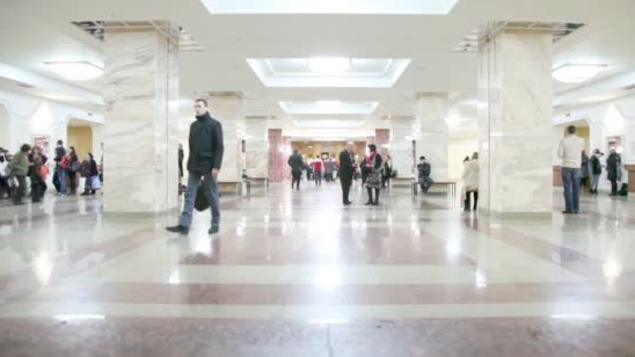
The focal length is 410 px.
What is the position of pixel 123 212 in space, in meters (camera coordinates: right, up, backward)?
(-3.75, -0.66, -8.09)

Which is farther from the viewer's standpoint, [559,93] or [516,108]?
[559,93]

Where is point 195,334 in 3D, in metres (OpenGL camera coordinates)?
(-0.69, -0.88, -2.36)

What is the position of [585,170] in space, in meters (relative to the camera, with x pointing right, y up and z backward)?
(10.60, 0.30, -15.98)

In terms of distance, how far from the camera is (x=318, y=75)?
14737 millimetres

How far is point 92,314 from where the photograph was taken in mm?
2702

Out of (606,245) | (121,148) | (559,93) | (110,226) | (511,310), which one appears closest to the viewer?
(511,310)

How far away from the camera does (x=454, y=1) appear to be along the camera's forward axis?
6943 millimetres

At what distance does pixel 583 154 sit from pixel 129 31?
15556 mm

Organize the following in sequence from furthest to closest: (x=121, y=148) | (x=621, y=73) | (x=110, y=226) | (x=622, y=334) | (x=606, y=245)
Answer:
(x=621, y=73)
(x=121, y=148)
(x=110, y=226)
(x=606, y=245)
(x=622, y=334)

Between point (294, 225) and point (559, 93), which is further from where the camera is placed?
point (559, 93)

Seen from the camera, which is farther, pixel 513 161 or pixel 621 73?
pixel 621 73

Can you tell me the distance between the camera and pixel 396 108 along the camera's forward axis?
65.0 ft

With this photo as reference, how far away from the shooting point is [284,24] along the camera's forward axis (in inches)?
320

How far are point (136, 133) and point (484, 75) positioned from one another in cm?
730

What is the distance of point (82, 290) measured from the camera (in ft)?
10.6

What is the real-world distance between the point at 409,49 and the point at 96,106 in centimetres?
1493

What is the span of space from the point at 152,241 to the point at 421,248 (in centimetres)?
345

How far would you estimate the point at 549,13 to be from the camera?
283 inches

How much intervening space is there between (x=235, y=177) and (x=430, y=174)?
7.60 metres

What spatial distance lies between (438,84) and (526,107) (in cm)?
610

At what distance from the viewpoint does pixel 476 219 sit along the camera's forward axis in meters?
7.75

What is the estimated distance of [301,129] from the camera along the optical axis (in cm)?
3229
